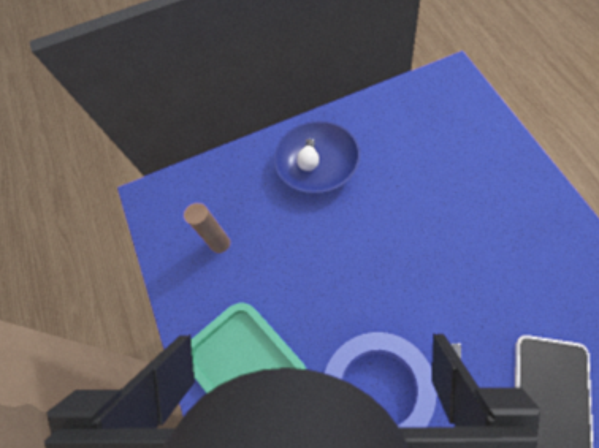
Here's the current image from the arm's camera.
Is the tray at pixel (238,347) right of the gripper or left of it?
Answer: Left
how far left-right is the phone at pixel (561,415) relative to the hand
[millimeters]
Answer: Right: 223 millimeters
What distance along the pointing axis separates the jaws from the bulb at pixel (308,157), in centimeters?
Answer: 34 centimeters
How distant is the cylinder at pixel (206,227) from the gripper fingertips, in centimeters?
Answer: 29 centimeters
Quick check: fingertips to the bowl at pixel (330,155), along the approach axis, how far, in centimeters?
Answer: 37 centimeters
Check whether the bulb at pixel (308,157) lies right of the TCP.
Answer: No
